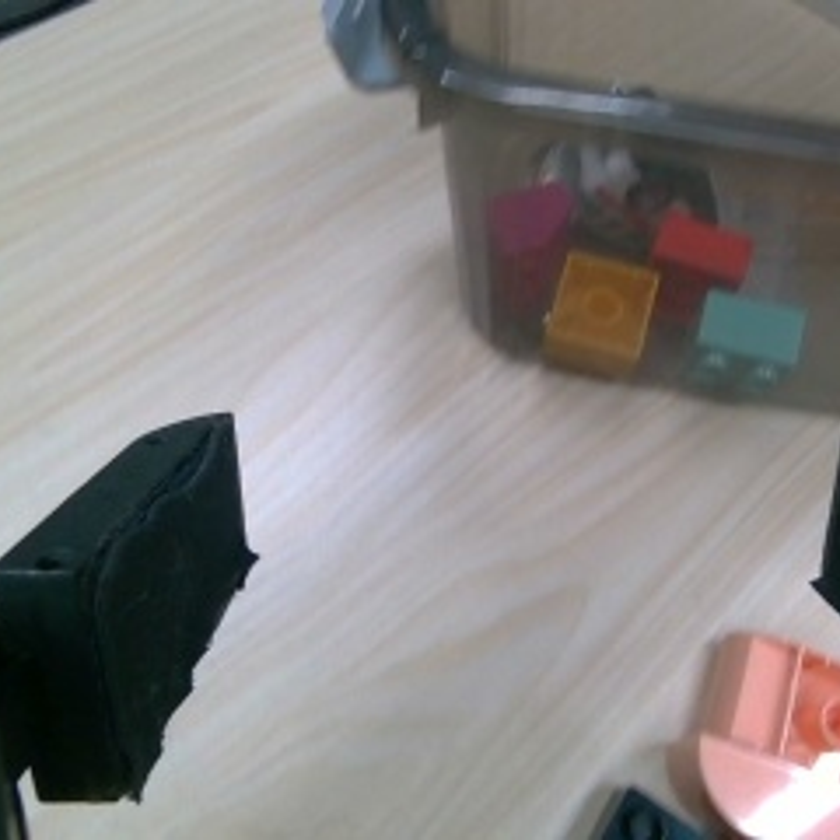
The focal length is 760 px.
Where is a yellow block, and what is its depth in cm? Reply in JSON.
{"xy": [607, 292], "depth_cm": 22.2}
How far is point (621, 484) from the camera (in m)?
0.255
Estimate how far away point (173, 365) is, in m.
0.274
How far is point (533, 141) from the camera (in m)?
0.173
